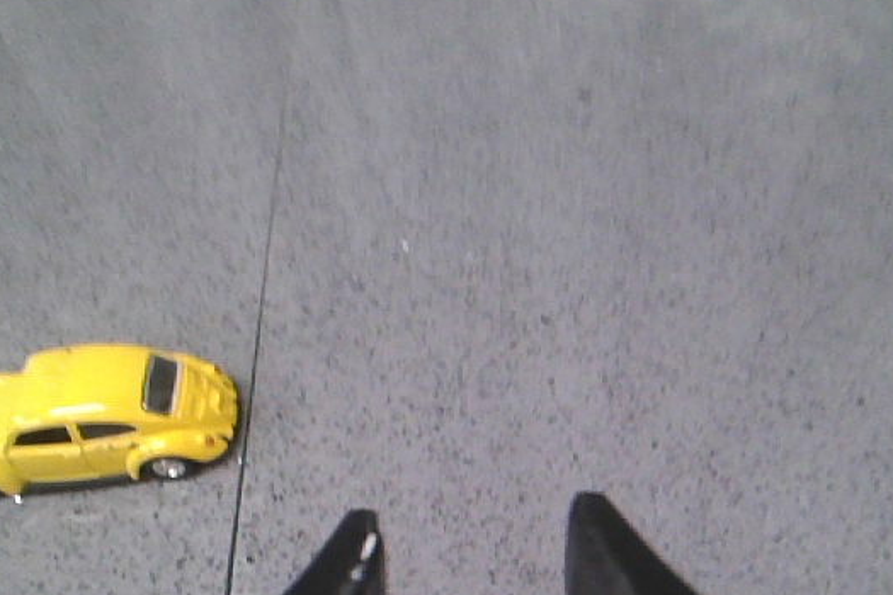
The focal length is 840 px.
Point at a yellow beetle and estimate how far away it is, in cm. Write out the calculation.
Location: (85, 422)
Edge pixels: (71, 347), (90, 482)
Span in pixels = sqrt((90 - 71)^2 + (482 - 347)^2) = 136 px
Real span ≈ 4.9 cm
Distance = focal length * real span / span in pixels = 840 * 4.9 / 136 = 30.3 cm
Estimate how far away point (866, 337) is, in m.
0.35
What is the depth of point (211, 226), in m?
0.41
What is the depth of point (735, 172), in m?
0.42
